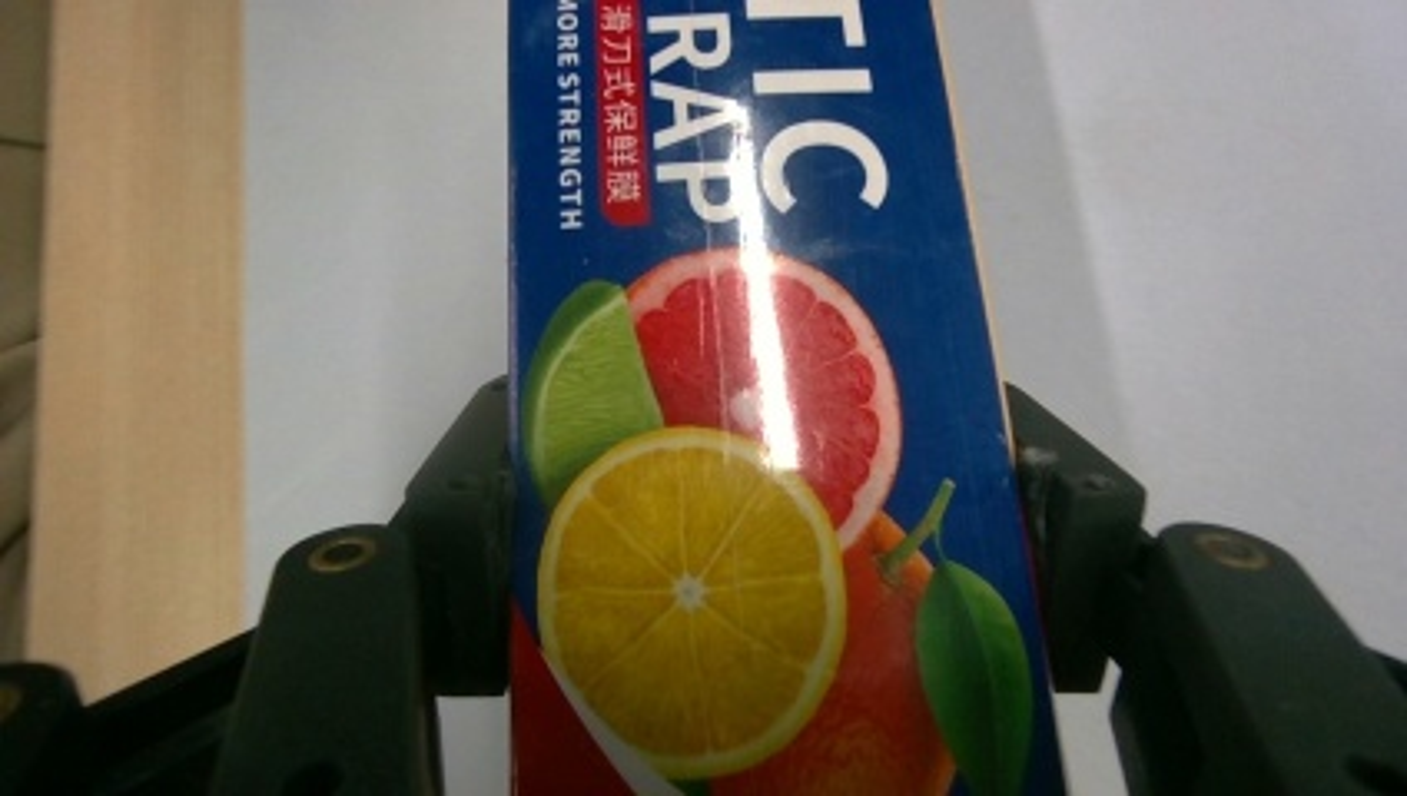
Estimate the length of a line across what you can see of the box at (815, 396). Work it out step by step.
Actual size ≈ 5.1 cm
Edge pixels: (516, 396), (1000, 396)
Apparent size = 1000 - 516 = 484 px
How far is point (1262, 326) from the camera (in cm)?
15.3
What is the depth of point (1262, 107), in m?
0.161
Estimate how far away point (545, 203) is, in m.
0.080
